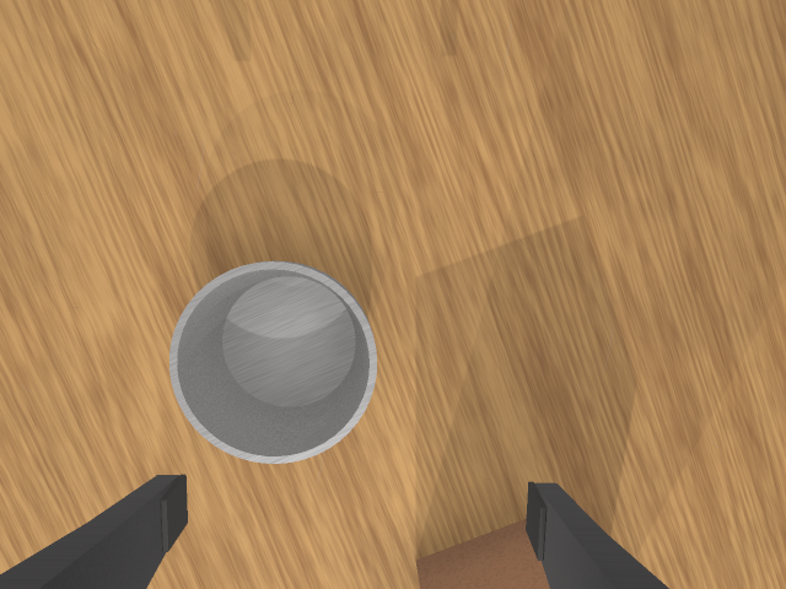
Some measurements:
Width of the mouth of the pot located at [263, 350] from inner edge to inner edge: 9.7 centimetres
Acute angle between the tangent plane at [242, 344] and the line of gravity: 90 deg
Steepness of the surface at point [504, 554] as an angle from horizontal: 90 deg
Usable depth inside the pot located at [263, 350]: 6.1 centimetres
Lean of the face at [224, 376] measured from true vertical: 15 deg
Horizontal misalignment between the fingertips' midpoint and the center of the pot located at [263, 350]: 4.4 centimetres
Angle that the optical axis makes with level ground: 83 deg
